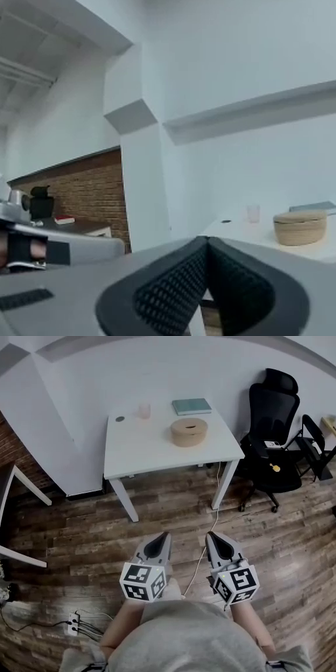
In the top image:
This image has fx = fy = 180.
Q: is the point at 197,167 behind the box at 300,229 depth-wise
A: yep
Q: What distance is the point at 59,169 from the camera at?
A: 265.2 cm
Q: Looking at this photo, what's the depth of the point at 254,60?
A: 90.5 cm
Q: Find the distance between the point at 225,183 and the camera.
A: 117.8 cm
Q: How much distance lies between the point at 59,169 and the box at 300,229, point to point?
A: 305.9 cm
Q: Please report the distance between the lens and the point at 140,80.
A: 119.2 cm
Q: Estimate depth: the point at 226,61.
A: 101.1 cm
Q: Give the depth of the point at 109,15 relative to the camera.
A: 107.9 cm
